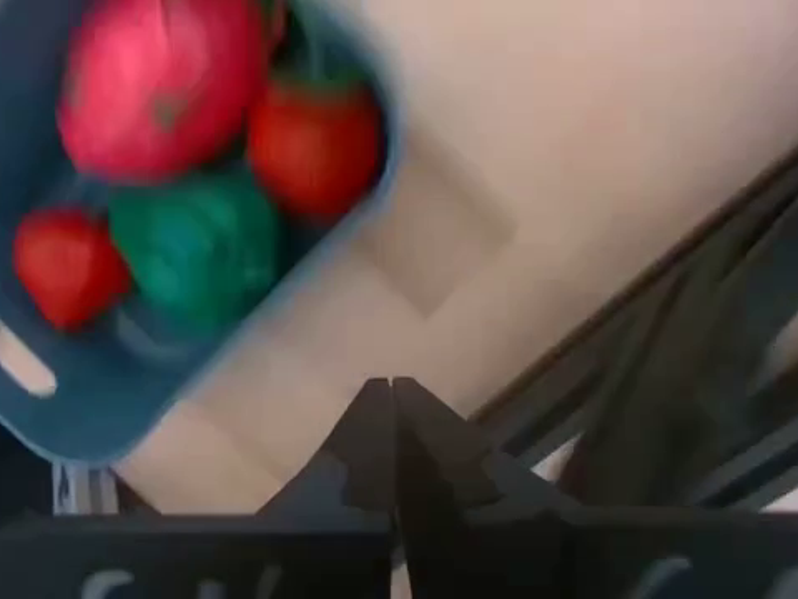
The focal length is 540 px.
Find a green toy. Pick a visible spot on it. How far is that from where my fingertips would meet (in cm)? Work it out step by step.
Where the fingertips would meet: pixel (396, 393), depth ≈ 10.9 cm
Green toy: pixel (193, 227), depth ≈ 16.1 cm
Ahead = object depth − fingertip depth = 16.1 − 10.9 = 5.2 cm
Right of the fingertips ≈ -5.5 cm
Down from the fingertips ≈ -4.1 cm
Total distance = √(ahead² + right² + down²) = √(5.2² + (-5.5)² + (-4.1)²) = 8.6 cm
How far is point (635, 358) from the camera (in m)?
0.173
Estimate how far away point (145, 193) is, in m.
0.168
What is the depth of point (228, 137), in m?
0.166
